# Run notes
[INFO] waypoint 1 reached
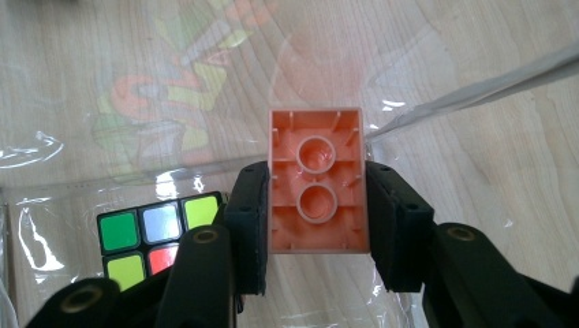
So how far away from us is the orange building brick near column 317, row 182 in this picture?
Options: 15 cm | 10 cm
10 cm
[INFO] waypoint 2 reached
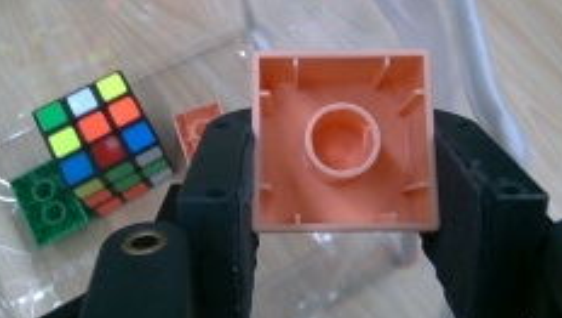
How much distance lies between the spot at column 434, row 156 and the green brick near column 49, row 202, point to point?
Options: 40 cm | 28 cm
28 cm
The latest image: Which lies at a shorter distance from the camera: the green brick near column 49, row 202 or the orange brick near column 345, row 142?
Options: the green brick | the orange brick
the orange brick
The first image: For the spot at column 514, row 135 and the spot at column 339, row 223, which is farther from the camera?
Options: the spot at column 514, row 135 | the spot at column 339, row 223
the spot at column 514, row 135
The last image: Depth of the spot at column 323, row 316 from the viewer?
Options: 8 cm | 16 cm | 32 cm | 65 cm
32 cm
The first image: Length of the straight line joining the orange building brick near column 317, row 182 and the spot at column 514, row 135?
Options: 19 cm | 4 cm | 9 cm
19 cm
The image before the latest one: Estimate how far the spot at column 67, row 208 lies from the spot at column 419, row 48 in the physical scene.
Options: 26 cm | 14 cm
26 cm
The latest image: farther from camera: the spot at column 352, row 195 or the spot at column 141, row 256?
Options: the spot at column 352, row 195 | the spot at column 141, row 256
the spot at column 352, row 195
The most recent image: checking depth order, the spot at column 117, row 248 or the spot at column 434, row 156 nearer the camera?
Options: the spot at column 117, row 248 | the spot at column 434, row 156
the spot at column 117, row 248
